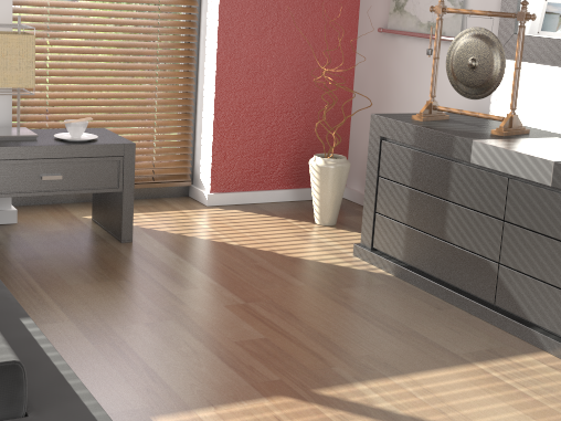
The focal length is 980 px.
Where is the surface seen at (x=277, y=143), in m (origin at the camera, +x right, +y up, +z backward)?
(-0.01, 0.34, -4.98)

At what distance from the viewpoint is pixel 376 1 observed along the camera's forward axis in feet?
16.1

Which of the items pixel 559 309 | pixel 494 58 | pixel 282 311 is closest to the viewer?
pixel 559 309

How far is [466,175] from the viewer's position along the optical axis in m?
3.49

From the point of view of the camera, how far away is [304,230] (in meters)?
4.51

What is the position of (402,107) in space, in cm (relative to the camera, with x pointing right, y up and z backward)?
(59, 50, -475)

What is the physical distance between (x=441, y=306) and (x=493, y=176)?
0.52m

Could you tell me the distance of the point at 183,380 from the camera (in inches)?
109

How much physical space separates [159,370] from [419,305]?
112cm

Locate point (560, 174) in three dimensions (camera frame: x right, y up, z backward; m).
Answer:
(0.88, 0.12, -3.09)

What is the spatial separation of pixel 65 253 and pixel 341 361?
143cm

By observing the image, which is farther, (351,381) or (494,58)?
(494,58)

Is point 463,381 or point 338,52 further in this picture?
point 338,52

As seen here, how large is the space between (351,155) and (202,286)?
5.91 feet

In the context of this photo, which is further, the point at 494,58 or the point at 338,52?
the point at 338,52

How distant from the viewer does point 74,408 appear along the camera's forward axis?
212cm

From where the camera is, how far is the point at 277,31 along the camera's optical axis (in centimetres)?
483

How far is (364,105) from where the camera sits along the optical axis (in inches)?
198

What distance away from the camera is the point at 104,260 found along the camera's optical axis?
3.85m

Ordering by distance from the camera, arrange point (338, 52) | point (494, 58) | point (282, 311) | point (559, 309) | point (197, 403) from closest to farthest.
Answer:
point (197, 403)
point (559, 309)
point (282, 311)
point (494, 58)
point (338, 52)

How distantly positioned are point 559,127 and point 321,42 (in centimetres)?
153

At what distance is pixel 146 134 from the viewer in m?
4.88

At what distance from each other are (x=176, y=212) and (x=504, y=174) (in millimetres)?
1848
